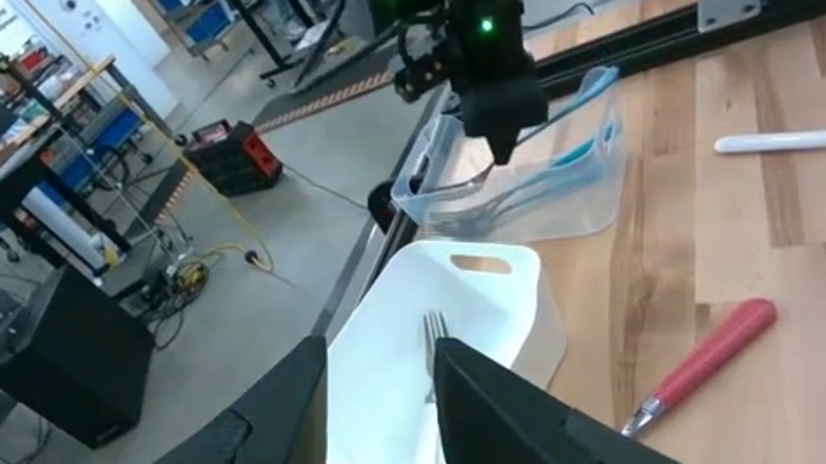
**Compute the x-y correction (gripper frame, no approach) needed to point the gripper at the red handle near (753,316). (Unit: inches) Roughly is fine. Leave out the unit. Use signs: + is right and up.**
[10, -4]

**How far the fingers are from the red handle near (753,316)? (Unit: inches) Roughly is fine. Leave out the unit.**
14

